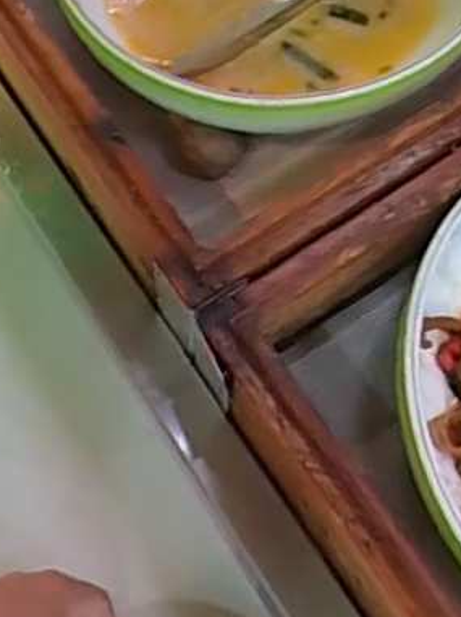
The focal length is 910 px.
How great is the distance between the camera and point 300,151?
48.9 centimetres

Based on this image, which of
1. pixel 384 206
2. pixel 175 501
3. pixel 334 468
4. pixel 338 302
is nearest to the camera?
pixel 334 468

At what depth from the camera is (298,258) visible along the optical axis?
401 millimetres

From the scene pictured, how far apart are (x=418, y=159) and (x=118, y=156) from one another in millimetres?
136

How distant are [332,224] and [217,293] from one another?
0.06 metres

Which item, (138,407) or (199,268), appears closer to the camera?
(199,268)

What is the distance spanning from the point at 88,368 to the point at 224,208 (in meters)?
0.16

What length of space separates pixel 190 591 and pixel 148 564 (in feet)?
0.09

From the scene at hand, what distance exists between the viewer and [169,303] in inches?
17.54

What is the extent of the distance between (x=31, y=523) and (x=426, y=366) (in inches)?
10.42

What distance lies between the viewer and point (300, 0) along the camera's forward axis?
0.45m

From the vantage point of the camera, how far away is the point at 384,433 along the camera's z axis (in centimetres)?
44.9

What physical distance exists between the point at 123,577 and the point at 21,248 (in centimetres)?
21.3

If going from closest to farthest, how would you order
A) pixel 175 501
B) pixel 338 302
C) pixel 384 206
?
1. pixel 384 206
2. pixel 338 302
3. pixel 175 501

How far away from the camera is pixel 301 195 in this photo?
40.1 cm

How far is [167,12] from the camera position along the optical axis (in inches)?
19.67

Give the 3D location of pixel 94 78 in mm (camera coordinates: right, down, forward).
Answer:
(-74, -126, 485)

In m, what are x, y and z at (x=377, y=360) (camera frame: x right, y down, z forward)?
(0.071, 0.024, 0.451)

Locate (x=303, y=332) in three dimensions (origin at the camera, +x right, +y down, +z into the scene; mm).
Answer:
(36, 11, 456)

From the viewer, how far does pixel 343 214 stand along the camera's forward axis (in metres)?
0.41

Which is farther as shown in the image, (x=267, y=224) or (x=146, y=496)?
(x=146, y=496)

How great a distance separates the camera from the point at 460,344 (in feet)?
1.41

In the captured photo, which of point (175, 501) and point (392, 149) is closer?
point (392, 149)
